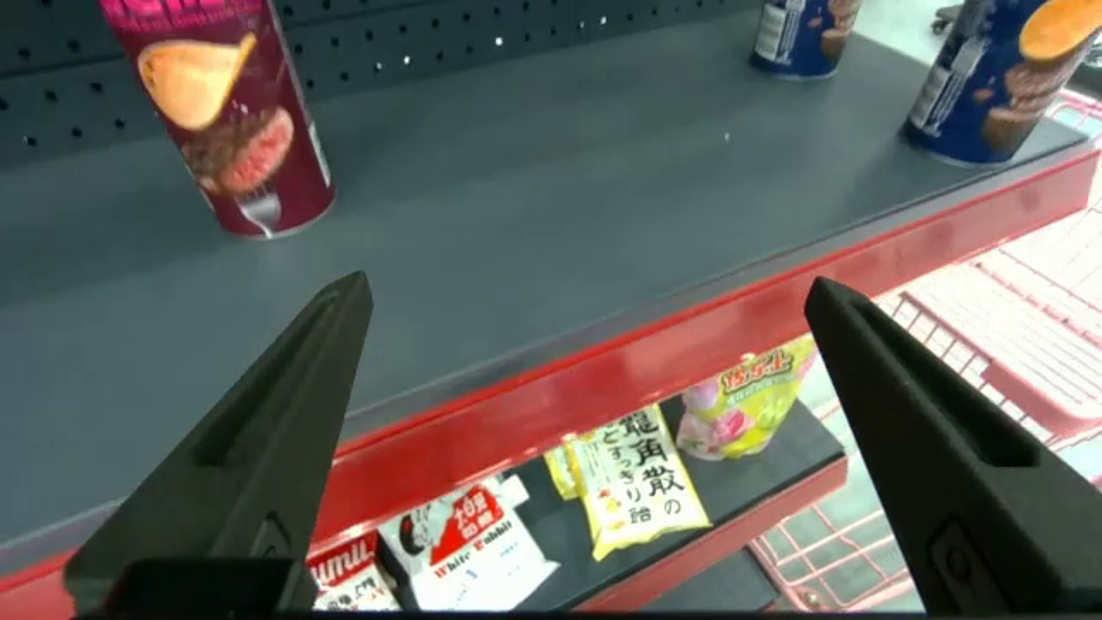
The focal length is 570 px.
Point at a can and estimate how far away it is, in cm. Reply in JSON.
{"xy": [204, 45], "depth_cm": 24.0}
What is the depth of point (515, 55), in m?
0.47
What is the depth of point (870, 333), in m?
0.11
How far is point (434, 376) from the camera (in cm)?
23.9
